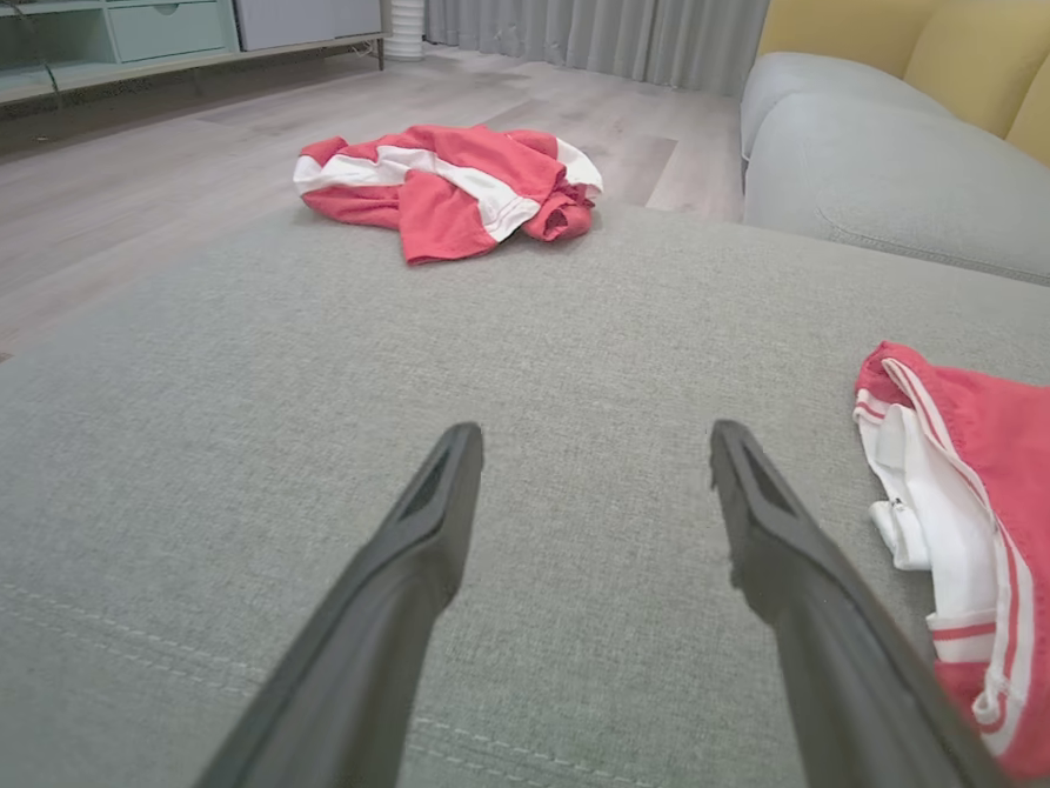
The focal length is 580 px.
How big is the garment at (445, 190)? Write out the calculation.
True size ≈ 21.8 cm
Edge pixels: (312, 208), (598, 171)
Size in pixels = sqrt((598 - 312)^2 + (208 - 171)^2) = 288 px
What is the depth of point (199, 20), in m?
1.702
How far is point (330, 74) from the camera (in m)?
2.499
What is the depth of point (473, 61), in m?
3.201
